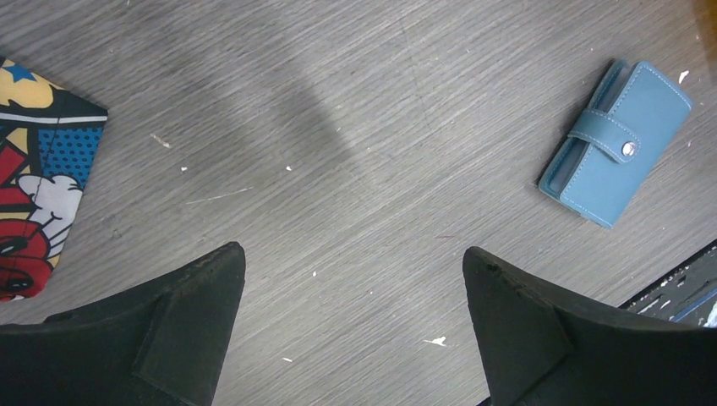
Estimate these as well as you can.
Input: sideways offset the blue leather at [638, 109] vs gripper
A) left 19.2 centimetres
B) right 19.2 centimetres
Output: B
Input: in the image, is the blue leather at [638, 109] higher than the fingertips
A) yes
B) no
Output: A
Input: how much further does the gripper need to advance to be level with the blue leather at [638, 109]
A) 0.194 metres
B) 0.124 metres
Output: B
